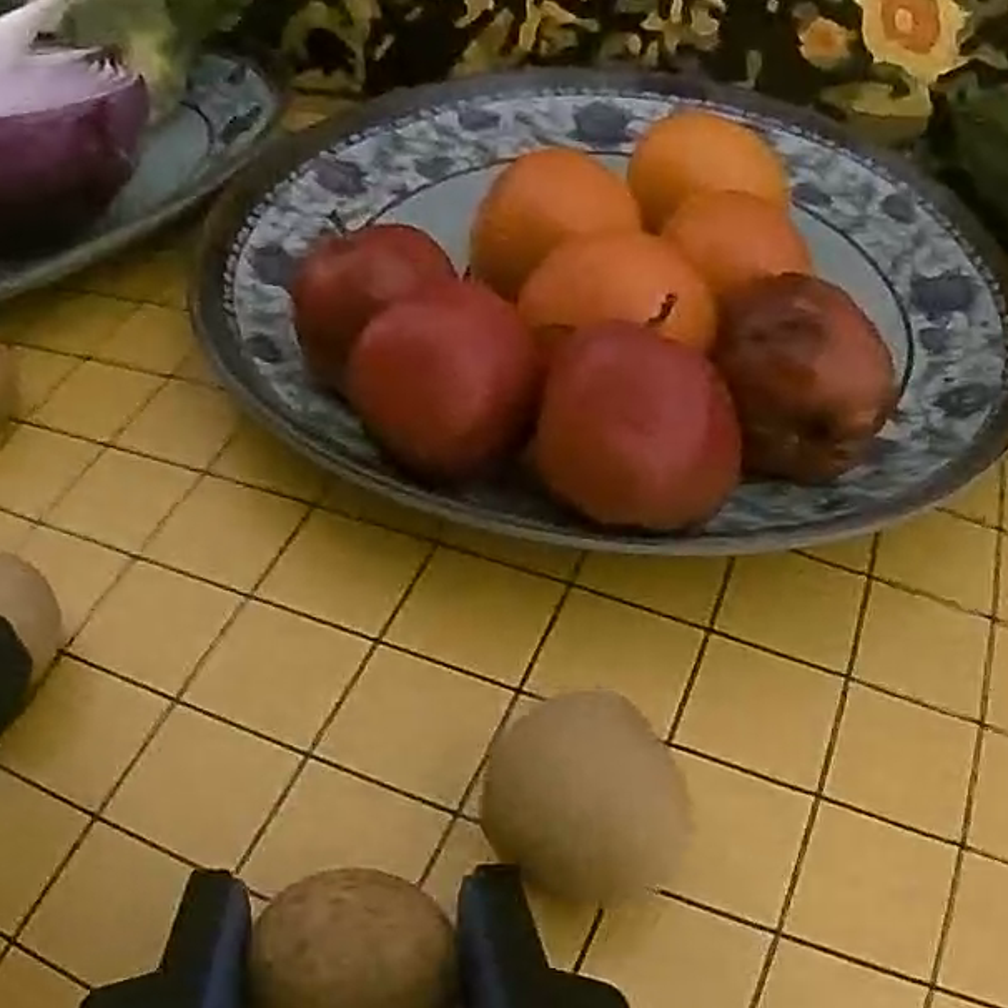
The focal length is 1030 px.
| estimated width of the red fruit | 29 mm |
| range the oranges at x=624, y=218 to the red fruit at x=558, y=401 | 58 mm |
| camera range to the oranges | 172 mm |
